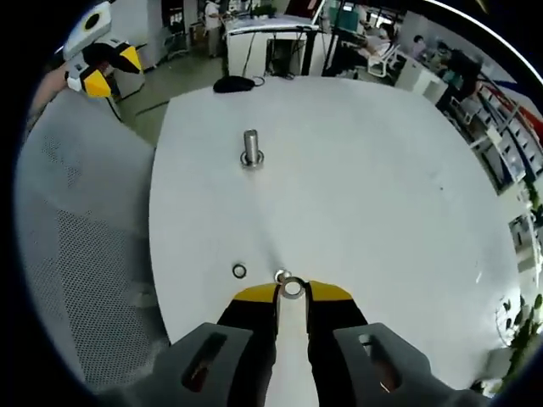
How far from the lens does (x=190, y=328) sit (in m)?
0.164

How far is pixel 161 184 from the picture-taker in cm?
25.4

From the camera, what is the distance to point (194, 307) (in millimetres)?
179

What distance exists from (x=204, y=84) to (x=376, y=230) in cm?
266.5

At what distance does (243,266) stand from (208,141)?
0.774 ft

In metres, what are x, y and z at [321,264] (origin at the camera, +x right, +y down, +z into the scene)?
(0.049, 0.079, 0.220)

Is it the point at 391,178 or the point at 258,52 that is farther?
the point at 258,52

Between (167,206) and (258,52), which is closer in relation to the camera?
(167,206)

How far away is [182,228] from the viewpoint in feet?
0.736

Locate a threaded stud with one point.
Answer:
(281,275)

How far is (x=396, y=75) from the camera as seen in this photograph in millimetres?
2297

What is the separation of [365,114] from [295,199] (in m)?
0.330

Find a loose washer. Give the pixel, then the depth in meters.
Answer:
(239, 271), 0.207 meters

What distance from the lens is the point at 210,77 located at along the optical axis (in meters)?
2.012

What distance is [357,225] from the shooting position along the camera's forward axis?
25.0 centimetres

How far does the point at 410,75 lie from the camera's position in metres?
1.961

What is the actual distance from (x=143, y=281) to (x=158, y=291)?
4.4 centimetres

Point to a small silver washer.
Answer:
[292,288]

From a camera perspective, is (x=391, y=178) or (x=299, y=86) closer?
(x=391, y=178)

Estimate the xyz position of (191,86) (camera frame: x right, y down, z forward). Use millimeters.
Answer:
(-1296, -1641, 1869)

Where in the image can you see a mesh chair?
[76,246]
